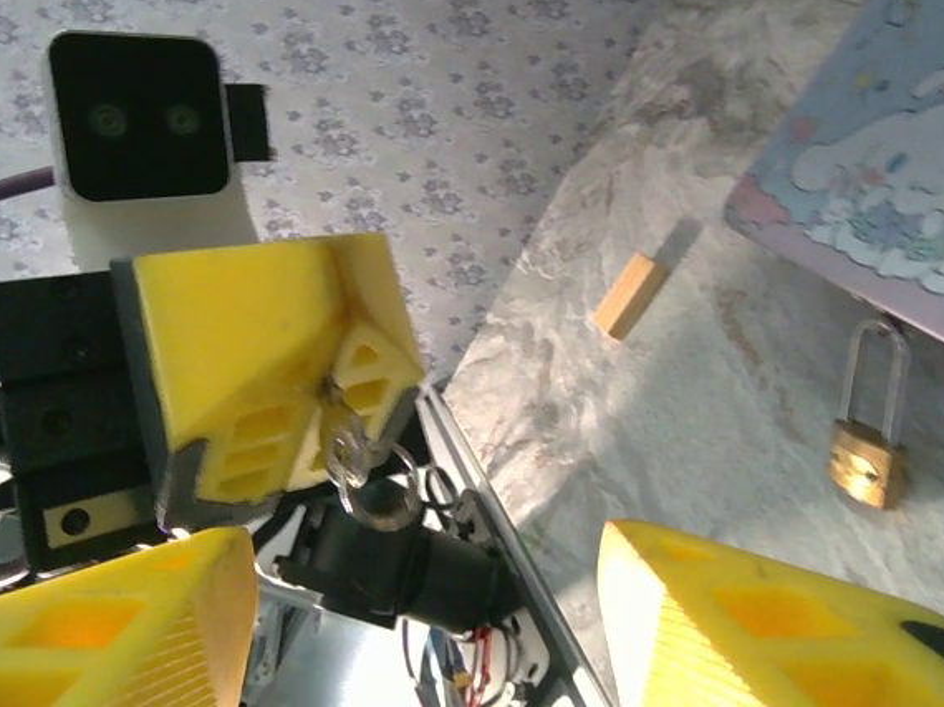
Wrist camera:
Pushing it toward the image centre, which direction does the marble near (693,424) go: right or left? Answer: left
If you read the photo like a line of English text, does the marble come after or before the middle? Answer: after
